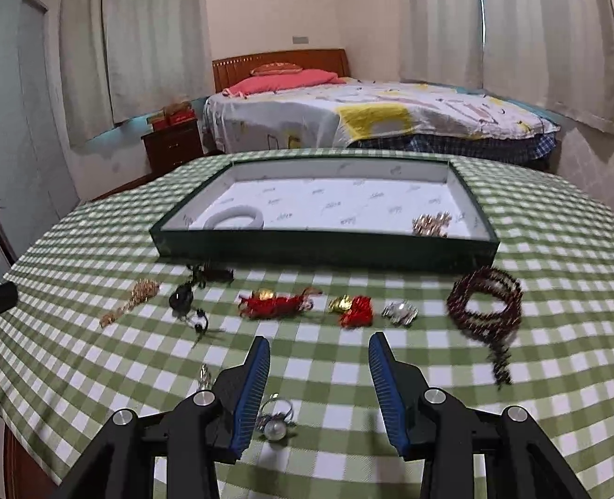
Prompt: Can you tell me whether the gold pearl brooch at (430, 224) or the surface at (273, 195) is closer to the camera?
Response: the gold pearl brooch at (430, 224)

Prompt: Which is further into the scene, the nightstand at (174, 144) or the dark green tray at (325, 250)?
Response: the nightstand

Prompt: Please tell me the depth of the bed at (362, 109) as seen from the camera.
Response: roughly 24.8 in

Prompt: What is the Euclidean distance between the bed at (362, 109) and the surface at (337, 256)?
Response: roughly 21.2 in

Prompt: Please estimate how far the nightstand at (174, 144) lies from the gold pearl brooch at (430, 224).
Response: roughly 87.2 in

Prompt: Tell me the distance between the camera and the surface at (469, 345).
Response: roughly 6.2 in

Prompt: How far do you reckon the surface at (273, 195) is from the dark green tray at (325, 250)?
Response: roughly 6.9 in

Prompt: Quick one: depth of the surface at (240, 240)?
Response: roughly 9.6 in

